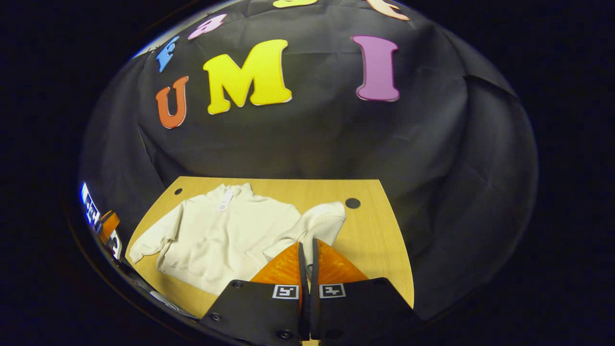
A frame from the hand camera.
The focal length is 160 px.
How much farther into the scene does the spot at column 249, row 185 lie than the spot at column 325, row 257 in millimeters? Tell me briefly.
That's about 516 mm.
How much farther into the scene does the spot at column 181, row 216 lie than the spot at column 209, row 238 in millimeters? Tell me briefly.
That's about 94 mm.
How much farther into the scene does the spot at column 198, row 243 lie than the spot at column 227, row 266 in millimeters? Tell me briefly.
That's about 46 mm.
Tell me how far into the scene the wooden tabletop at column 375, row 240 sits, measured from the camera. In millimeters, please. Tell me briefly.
Somewhere near 377 mm.
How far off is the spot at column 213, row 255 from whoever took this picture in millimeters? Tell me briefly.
317 mm, roughly.
